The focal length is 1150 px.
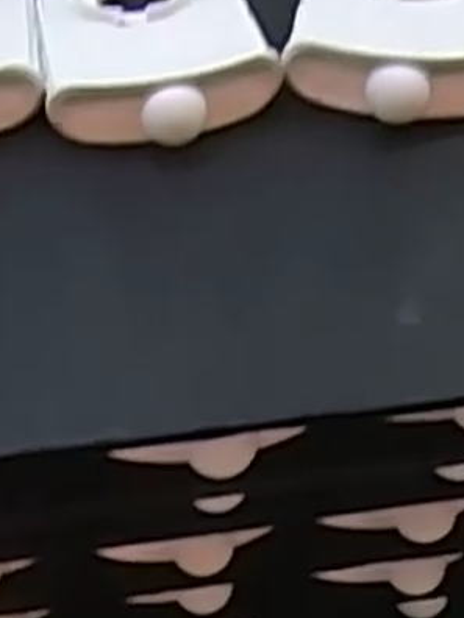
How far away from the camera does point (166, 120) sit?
0.28m

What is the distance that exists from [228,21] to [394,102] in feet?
0.18

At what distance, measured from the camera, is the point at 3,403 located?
0.777ft

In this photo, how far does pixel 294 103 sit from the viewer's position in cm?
30.2

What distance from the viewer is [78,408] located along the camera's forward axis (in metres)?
0.24

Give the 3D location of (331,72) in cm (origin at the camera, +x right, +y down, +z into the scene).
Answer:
(2.5, -5.9, 29.9)

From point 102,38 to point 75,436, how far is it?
0.12 meters

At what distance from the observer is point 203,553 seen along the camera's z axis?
0.29 m

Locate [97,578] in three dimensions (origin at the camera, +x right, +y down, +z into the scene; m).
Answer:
(-0.040, 0.080, 0.335)

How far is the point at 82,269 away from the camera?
25.7cm

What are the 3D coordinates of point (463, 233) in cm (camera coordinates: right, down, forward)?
(5.3, -1.7, 27.0)

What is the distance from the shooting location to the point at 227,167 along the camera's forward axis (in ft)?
0.93

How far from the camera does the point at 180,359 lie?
0.800 ft

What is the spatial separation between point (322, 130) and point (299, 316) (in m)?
0.06

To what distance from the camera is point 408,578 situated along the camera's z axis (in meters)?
0.32
